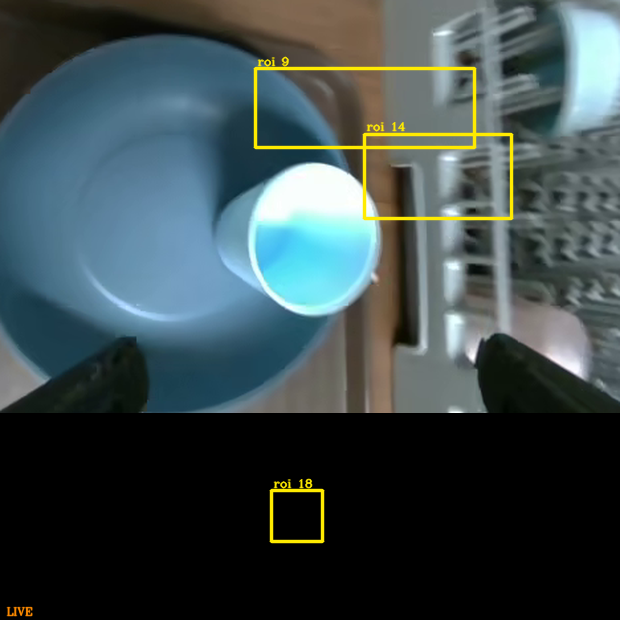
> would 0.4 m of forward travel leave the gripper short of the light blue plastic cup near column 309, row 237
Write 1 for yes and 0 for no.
0
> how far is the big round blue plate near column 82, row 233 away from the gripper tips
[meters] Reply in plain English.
The Euclidean distance from the gripper fingertips to the big round blue plate near column 82, row 233 is 0.192 m.
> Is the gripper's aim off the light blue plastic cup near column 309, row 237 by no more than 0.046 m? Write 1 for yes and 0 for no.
0
